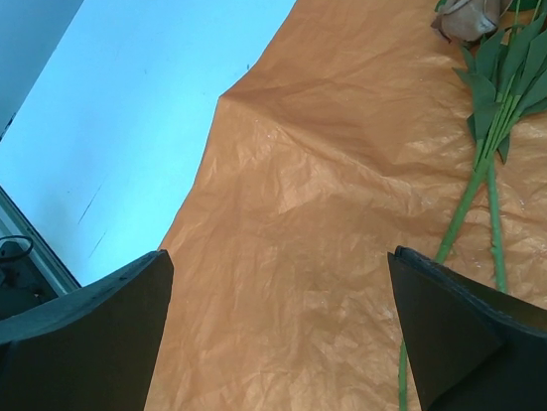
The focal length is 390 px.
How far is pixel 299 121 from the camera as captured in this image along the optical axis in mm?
299

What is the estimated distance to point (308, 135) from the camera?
293 mm

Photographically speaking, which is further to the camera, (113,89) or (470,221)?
(113,89)

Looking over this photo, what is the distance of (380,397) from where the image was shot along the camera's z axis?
24.9 centimetres

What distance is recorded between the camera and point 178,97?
384 mm

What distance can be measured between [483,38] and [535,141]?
7.4 cm

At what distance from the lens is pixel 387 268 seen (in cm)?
26.3

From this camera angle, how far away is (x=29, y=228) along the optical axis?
0.448m

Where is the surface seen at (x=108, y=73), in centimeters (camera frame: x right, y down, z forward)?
(-19.1, -15.4, 44.3)

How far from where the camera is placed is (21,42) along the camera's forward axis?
51.2 cm

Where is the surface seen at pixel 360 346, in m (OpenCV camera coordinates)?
(0.060, 0.096, 0.261)

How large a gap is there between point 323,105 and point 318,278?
0.443 ft

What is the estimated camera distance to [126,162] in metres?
0.396

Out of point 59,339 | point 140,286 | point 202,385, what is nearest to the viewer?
point 59,339

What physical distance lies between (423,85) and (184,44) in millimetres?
250

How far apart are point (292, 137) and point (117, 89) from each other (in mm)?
243

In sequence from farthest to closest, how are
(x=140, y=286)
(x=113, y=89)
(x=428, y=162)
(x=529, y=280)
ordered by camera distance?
(x=113, y=89) → (x=428, y=162) → (x=529, y=280) → (x=140, y=286)

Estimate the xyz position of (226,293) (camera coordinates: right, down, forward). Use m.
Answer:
(-0.038, 0.070, 0.313)

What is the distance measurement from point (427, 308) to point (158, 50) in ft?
1.313

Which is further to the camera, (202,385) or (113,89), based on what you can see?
(113,89)

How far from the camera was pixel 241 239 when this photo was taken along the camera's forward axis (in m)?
0.317

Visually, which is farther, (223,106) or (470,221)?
(223,106)

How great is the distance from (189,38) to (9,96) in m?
0.321
